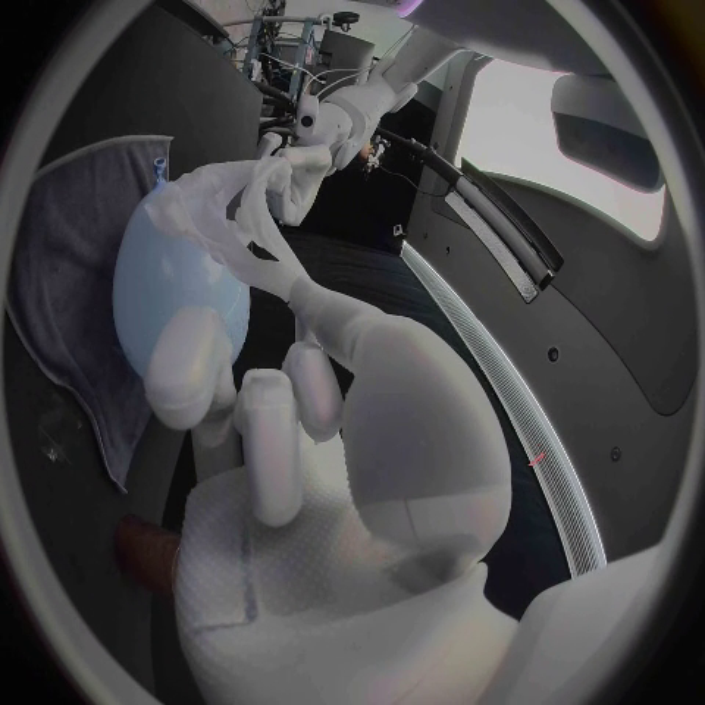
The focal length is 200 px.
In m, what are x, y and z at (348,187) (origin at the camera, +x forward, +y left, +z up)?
(2.183, -0.030, 1.673)

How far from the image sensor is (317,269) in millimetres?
1687

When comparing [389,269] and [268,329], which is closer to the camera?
[268,329]

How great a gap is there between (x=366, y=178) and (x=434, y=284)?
1384 millimetres

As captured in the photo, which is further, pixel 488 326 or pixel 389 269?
pixel 389 269

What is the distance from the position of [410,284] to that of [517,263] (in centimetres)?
183.6

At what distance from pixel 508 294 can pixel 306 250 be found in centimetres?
186.8

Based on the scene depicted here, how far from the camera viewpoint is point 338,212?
232.2cm

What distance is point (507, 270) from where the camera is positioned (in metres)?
0.395

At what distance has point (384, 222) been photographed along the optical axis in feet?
8.219

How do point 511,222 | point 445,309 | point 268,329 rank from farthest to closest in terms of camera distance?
point 445,309, point 268,329, point 511,222

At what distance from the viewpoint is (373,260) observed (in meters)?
2.245

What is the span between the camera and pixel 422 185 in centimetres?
220.0

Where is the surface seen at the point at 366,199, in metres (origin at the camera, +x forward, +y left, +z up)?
(2.300, -0.263, 1.609)

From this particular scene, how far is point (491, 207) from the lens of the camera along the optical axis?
0.404 meters

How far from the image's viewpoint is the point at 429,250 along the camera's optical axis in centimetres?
213.0

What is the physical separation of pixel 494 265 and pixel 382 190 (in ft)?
5.502

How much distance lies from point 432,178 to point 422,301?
4.572 feet

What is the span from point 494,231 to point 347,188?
2292mm

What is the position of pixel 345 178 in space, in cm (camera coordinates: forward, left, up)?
(212.2, 0.7, 174.3)

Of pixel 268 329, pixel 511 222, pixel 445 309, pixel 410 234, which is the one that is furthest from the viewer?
pixel 410 234

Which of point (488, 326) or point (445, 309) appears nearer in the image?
point (488, 326)

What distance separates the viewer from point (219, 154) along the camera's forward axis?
31.4 centimetres
